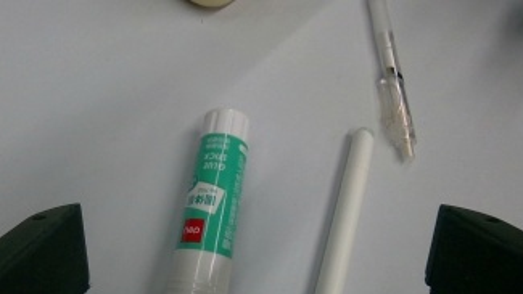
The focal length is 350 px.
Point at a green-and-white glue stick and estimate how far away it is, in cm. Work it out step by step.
Location: (210, 212)
Endpoints: (186, 209), (236, 217)
Apparent size = sqrt((236 - 186)^2 + (217 - 209)^2) = 51 px
Actual size: about 2.3 cm
Distance = focal length * actual size / apparent size = 350 * 2.3 / 51 = 15.8 cm
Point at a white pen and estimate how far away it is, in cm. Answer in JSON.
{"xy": [337, 254], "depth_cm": 17.7}
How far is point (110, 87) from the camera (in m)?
0.193
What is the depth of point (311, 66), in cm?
22.9
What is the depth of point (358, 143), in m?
0.202
